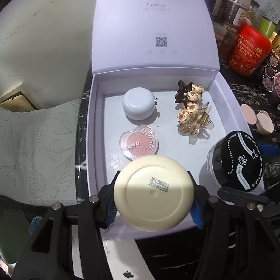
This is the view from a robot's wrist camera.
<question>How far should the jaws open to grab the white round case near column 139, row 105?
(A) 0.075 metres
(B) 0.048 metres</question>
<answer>(B)</answer>
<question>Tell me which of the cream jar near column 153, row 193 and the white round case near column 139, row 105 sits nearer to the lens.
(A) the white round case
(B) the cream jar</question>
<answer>(B)</answer>
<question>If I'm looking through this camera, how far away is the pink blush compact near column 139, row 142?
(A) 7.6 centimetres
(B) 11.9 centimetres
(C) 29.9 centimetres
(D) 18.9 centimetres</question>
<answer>(D)</answer>
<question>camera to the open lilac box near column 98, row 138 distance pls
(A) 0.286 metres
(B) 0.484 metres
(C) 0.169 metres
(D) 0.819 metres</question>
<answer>(C)</answer>
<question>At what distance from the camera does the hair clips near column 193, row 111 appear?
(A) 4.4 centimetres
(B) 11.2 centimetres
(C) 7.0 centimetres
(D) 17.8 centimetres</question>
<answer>(D)</answer>
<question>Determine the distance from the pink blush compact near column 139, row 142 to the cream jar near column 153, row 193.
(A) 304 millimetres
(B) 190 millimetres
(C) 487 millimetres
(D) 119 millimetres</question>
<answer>(D)</answer>
